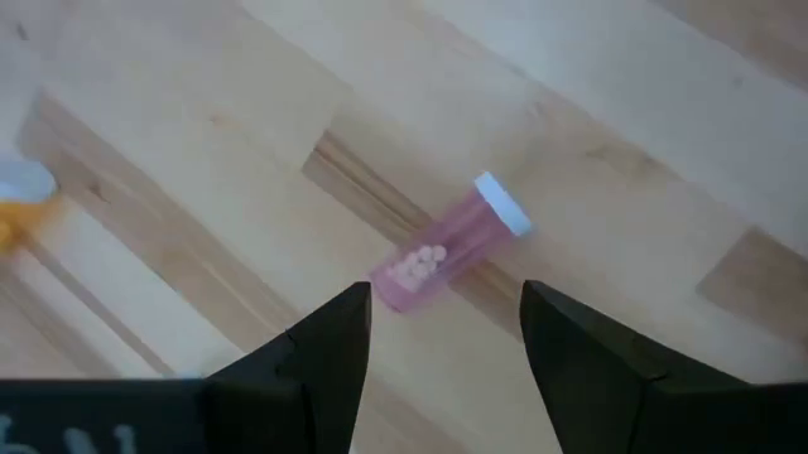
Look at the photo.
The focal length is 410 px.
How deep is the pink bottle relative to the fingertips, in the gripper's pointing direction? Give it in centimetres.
6.2
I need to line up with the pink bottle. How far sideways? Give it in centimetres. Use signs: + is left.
-0.6
